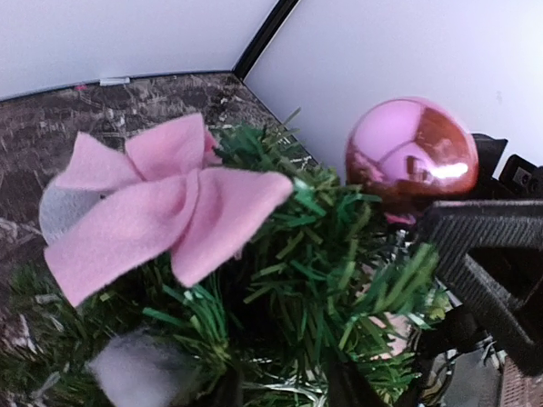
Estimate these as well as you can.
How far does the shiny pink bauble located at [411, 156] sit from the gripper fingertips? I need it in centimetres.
about 7.8 centimetres
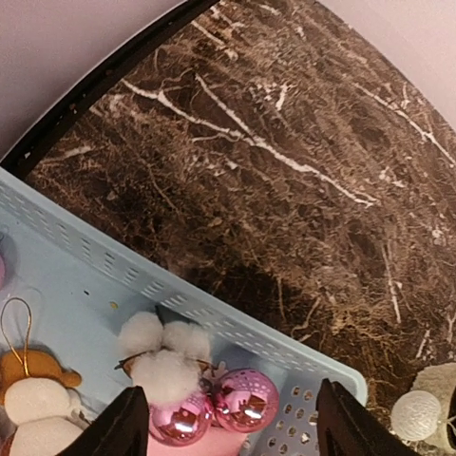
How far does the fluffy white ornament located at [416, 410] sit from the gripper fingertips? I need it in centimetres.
about 24.2 centimetres
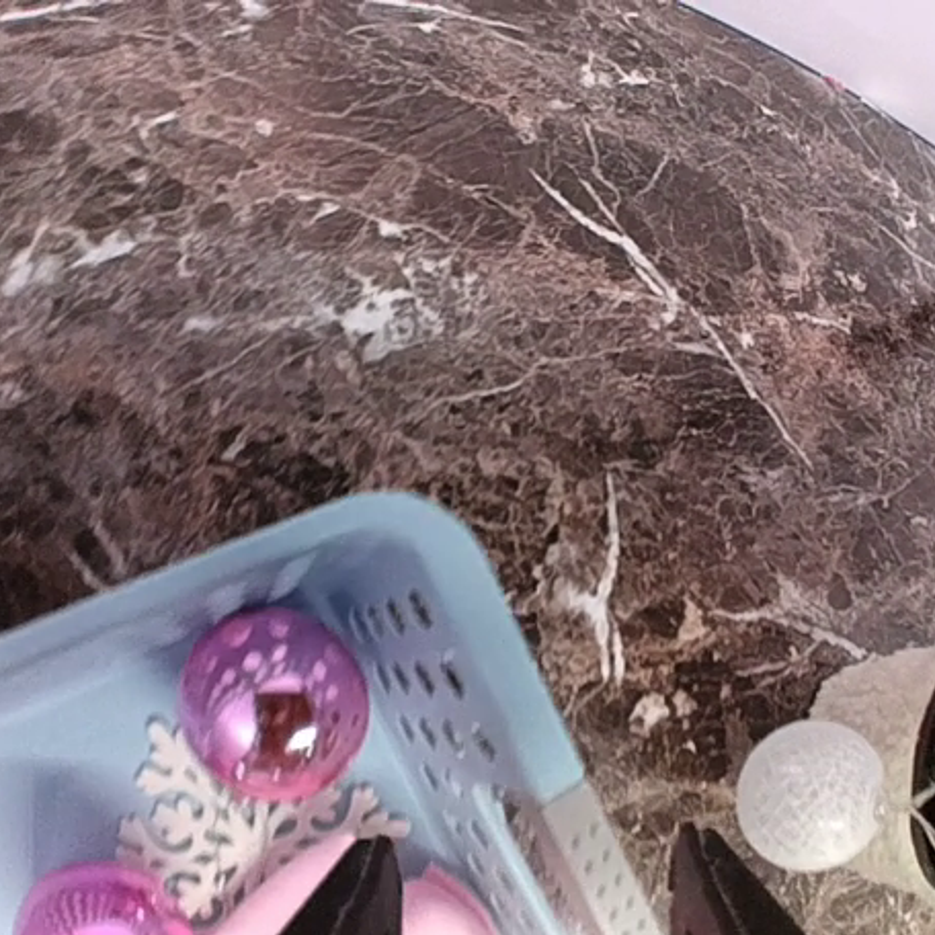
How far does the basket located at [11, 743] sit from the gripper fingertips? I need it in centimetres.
about 14.9 centimetres
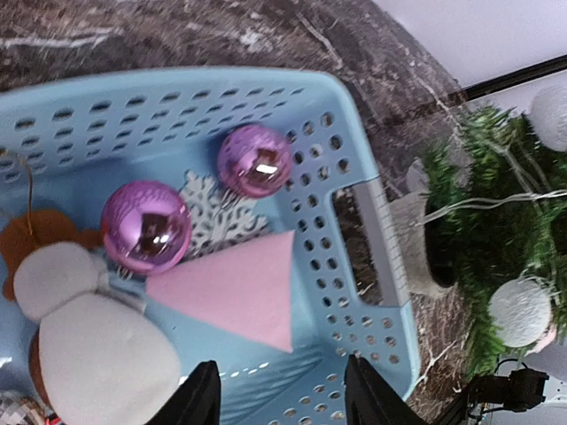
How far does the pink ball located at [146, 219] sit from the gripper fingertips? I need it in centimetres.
about 8.8 centimetres
